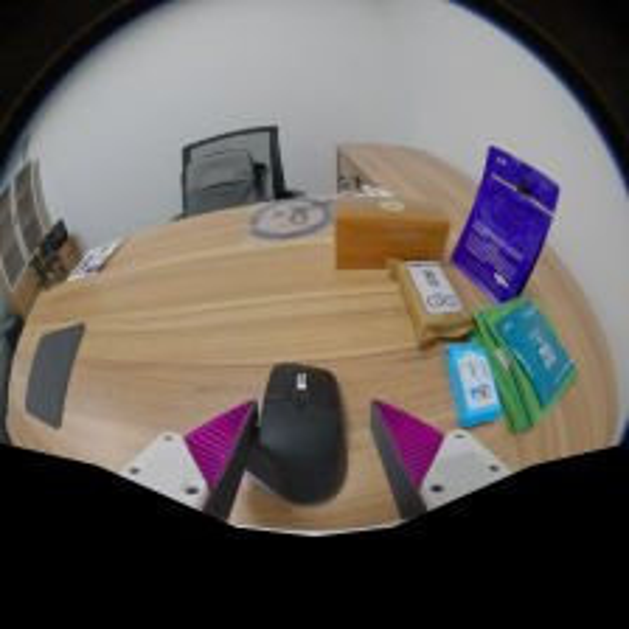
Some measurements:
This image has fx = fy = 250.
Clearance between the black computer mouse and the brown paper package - 9 cm
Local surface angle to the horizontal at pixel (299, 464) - 41°
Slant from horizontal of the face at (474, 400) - 3°
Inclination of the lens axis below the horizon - 49°
